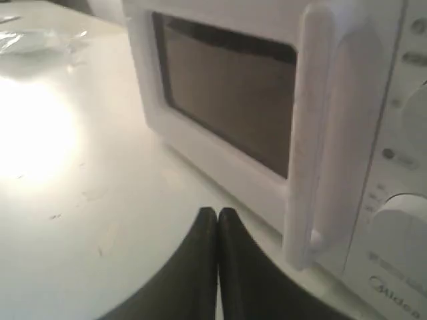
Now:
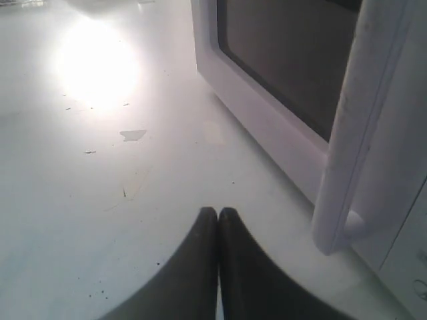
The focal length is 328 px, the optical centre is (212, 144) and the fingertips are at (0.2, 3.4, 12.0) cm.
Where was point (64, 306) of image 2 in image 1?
out of view
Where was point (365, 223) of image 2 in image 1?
[323, 237]
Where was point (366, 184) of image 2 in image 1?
[320, 205]
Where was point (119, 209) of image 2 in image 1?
[99, 267]
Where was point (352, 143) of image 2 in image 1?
[307, 176]
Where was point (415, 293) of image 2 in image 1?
[373, 288]
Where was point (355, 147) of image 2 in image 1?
[310, 179]
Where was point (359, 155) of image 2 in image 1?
[313, 185]
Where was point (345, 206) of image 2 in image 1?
[309, 225]
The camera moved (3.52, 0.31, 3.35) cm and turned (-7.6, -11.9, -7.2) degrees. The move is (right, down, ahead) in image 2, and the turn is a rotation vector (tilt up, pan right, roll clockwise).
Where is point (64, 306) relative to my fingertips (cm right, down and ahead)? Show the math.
In image 1: out of view, so can't triangulate
Estimated depth ≈ 22.8 cm
Right of the camera ≈ -10.2 cm
Down from the camera ≈ 11.1 cm
From the fingertips = (right, down, depth) - fingertips = (-10.2, 11.1, 22.8) - (0.2, 3.4, 12.0) = (-10.4, 7.7, 10.8) cm
Between the fingers? no
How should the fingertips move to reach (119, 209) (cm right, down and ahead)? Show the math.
In image 1: (99, 267)
Lens distortion: small
Corrected for the turn = (99, 267) rotated by (7.6, 11.9, 7.2) degrees = (163, 205)
Parallax in x = 163 - 119 = 44 px
Pixels from centre = 163 - 212 = -49 px
Depth = (focal length * move right - pixels from centre * move ahead) / parallax = (328 * 3.52 - (-49) * 3.35) / 44 = (1154.56 - (-164.15)) / 44 = 1318.71 / 44 = 30.0 cm
Right of the camera = (x - centre x) * depth / focal length = (119 - 212) * 30.0 / 328 = -8.5 cm
Down from the camera = (y - centre y) * depth / focal length = (209 - 144) * 30.0 / 328 = 5.9 cm
From the fingertips = (right, down, depth) - fingertips = (-8.5, 5.9, 30.0) - (0.2, 3.4, 12.0) = (-8.7, 2.5, 18.0) cm
Between the fingers? no
